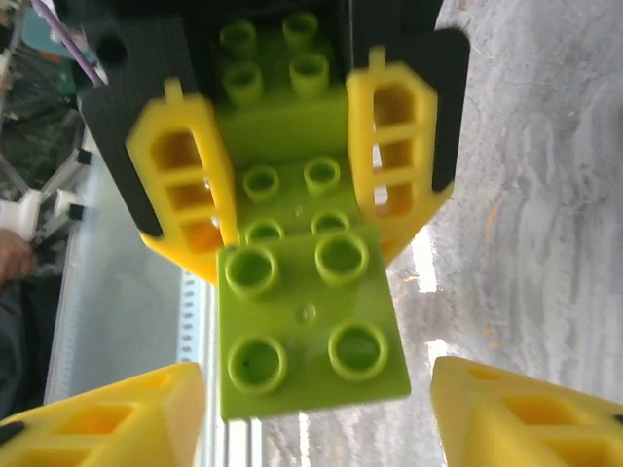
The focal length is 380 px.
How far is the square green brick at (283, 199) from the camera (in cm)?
9.7
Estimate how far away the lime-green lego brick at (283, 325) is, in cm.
7.2
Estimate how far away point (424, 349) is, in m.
0.21
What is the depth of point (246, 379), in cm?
6.8
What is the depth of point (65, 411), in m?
0.07
